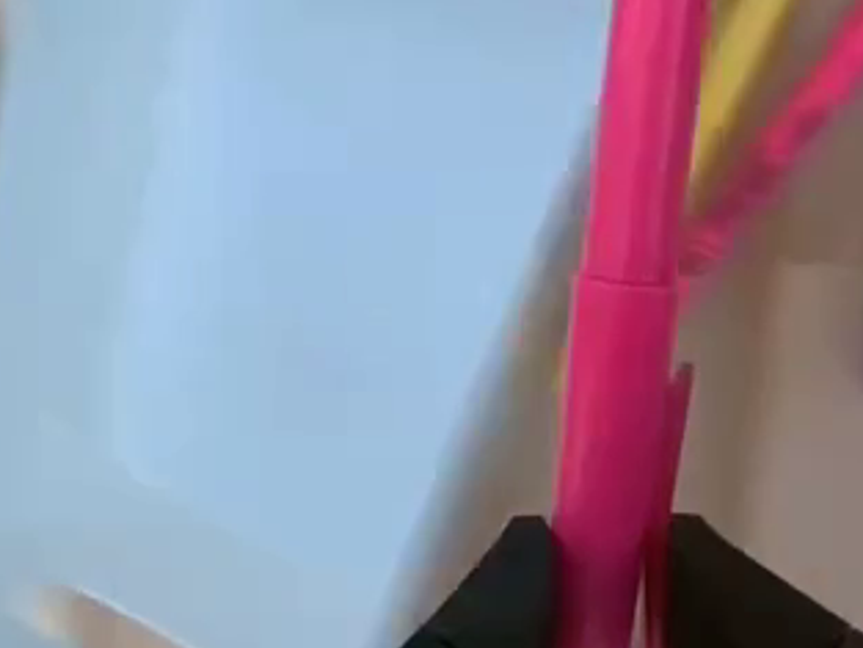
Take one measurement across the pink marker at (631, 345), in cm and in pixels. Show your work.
True size ≈ 1.0 cm
Edges: (572, 340), (670, 349)
Size in the image = √((670 - 572)² + (349 - 340)²) = 98 px
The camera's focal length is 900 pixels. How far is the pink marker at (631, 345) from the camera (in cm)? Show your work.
Distance from the camera = focal length · true size / size in the image = 900 · 1.0 / 98 = 9.2 cm
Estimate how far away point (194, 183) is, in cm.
25.0
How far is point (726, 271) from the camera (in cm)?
22.1
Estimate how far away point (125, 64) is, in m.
0.25
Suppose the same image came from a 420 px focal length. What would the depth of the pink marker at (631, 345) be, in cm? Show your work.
Distance from the camera = focal length · true size / size in the image = 420 · 1.0 / 98 = 4.3 cm
